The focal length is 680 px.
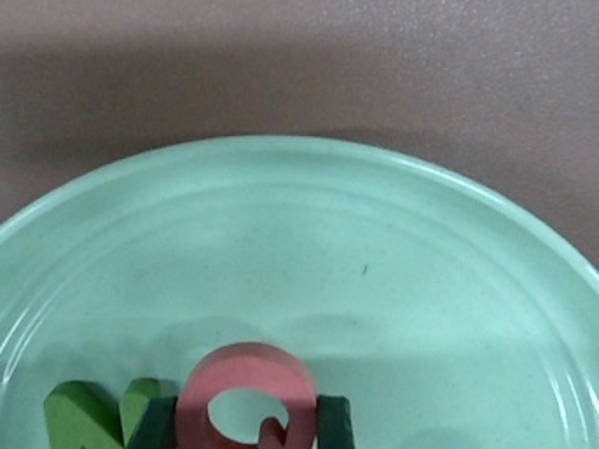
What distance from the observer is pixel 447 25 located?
0.524 ft

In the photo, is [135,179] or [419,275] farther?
[419,275]

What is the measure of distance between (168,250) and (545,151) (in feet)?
0.319

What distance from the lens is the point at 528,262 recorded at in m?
0.159

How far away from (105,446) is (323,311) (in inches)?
2.64

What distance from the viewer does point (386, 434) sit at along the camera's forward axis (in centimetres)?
18.4

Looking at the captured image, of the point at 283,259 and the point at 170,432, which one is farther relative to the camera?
the point at 283,259

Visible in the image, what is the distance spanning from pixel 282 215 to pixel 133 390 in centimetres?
5.9

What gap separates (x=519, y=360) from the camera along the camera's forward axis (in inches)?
6.91

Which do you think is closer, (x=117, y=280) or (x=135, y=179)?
(x=135, y=179)

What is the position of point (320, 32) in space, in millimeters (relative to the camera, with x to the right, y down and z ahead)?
(5, -46, 160)

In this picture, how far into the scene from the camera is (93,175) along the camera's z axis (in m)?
0.143

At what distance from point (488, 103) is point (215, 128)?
0.067m

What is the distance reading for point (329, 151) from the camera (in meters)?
0.143

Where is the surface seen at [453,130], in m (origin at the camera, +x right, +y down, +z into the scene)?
(0.038, -0.023, 0.166)

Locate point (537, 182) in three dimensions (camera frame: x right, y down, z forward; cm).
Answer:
(5.9, -1.1, 16.9)

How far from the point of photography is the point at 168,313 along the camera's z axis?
175mm

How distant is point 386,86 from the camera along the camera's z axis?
16.4 centimetres

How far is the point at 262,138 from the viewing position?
14.2 cm

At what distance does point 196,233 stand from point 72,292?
0.118 ft

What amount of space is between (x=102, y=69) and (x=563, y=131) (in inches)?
4.51
